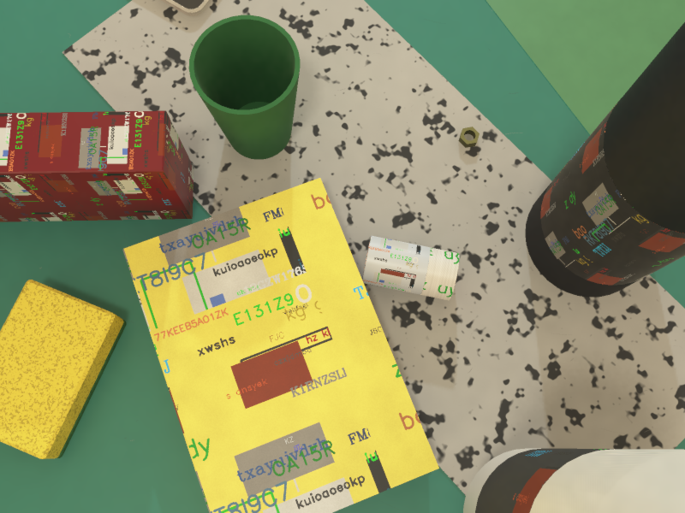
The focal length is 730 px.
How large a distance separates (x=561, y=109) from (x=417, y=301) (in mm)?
186

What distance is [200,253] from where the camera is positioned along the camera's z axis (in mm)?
478

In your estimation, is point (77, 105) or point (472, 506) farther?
point (77, 105)

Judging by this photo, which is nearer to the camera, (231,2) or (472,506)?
(472,506)

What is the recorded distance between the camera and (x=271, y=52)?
1.573ft

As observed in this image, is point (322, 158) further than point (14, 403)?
Yes

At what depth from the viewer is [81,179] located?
44.1 cm

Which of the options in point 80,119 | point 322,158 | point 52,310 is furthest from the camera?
point 322,158

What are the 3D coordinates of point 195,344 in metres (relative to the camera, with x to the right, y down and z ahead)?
(-0.093, 0.056, 0.462)

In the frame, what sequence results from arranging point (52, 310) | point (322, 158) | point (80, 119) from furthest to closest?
point (322, 158)
point (52, 310)
point (80, 119)

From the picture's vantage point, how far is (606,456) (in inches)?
11.89

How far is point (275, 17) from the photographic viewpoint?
1.845 ft

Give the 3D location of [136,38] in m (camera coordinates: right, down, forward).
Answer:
(-0.157, -0.167, 0.556)

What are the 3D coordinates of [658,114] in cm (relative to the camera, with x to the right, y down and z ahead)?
(13.5, -6.0, 31.0)

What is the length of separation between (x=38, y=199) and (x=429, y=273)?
10.20 inches

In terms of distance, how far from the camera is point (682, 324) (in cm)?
50.6

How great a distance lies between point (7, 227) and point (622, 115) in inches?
16.21

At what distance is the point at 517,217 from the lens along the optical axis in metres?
0.524

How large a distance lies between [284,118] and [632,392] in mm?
297

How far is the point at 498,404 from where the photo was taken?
0.490m

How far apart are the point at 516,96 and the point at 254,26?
8.24 inches

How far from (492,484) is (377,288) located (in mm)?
155

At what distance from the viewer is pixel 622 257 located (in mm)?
415
